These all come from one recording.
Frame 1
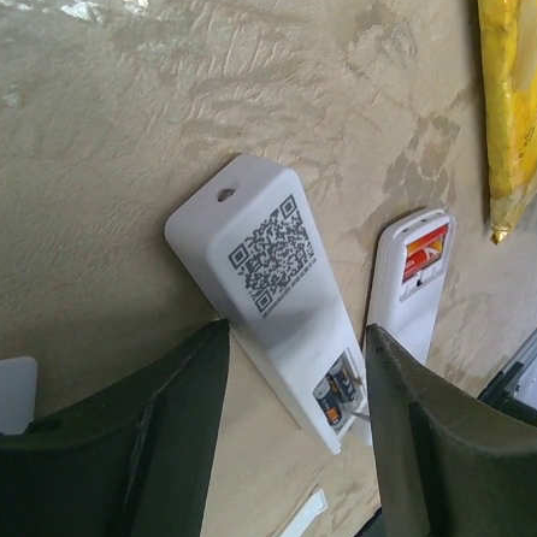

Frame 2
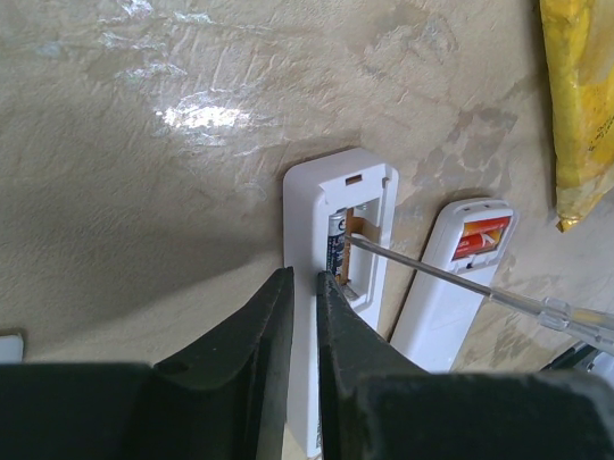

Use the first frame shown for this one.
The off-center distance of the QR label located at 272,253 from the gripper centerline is 5 millimetres left.
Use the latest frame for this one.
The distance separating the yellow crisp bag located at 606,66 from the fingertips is 176 millimetres.
